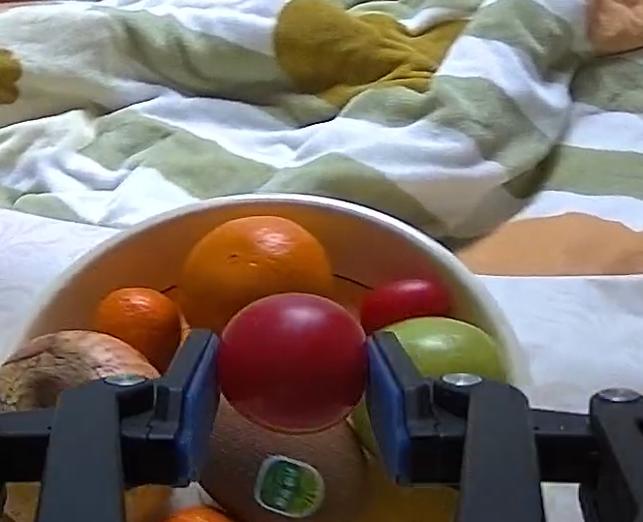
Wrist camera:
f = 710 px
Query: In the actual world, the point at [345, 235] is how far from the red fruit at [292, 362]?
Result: Roughly 0.172 m in a straight line.
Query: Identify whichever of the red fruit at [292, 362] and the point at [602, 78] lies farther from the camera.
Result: The more distant is the point at [602, 78].
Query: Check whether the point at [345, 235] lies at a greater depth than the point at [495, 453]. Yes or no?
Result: Yes
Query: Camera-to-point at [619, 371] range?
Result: Around 0.279 m.
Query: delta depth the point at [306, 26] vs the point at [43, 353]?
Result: The gap is 0.427 m.
